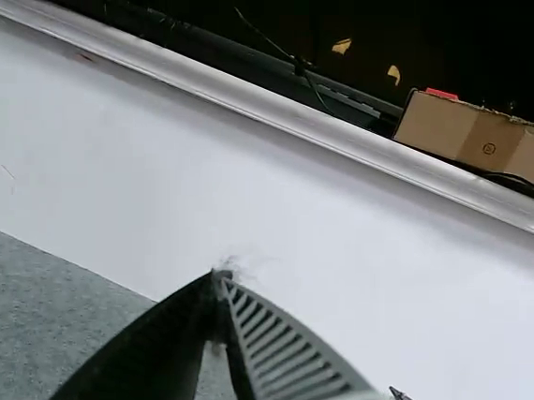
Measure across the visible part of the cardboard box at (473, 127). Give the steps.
True size ≈ 5.5 cm
Edge pixels: (463, 162), (479, 107)
Size in pixels = √((479 − 463)² + (162 − 107)²) = 57 px
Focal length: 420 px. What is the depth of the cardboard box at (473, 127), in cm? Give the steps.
Depth = focal length × true size / size in pixels = 420 × 5.5 / 57 = 40.5 cm
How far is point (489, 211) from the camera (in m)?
0.423
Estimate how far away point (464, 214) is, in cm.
43.2
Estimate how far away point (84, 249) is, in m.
0.493
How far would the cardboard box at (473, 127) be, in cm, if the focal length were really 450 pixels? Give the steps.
Depth = focal length × true size / size in pixels = 450 × 5.5 / 57 = 43.4 cm
